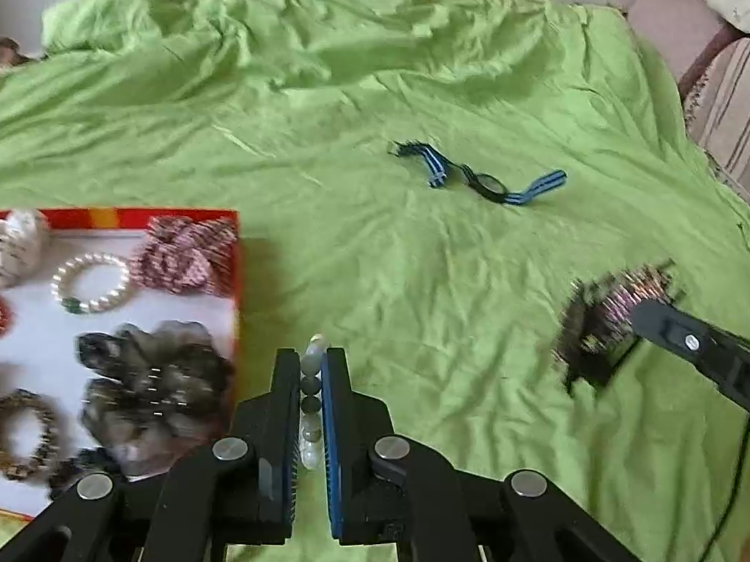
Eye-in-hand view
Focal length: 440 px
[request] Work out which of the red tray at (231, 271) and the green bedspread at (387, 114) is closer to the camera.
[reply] The red tray
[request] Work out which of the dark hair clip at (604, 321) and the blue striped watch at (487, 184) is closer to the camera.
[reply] The dark hair clip
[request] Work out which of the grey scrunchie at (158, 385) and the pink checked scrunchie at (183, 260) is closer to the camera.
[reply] The grey scrunchie
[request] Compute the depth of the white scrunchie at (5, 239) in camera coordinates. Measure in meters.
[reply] 0.296 meters
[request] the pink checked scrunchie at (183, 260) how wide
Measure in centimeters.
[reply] 7.7 centimeters
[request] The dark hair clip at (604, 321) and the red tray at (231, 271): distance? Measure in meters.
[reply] 0.255 meters
